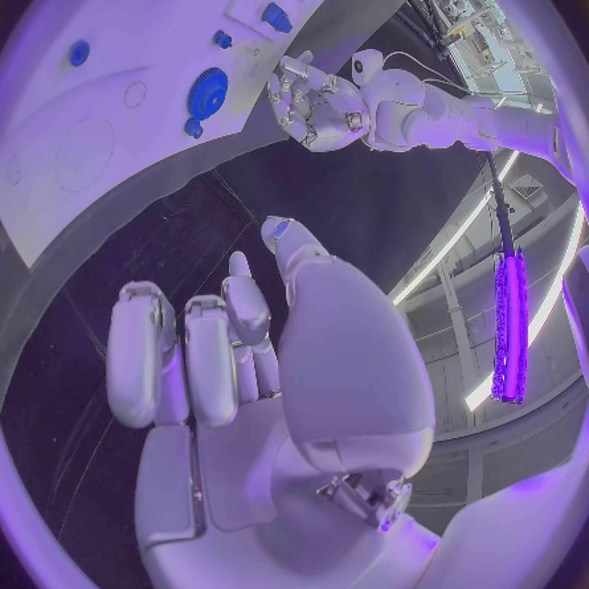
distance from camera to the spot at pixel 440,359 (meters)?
~1.939 m.
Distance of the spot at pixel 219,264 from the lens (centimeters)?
~77.2 cm.
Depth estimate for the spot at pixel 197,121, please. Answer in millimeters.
~168 mm.
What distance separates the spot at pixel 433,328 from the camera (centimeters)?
~217.2 cm.
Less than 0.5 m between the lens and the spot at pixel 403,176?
No.
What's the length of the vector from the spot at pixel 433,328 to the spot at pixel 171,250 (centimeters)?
~303.9 cm.
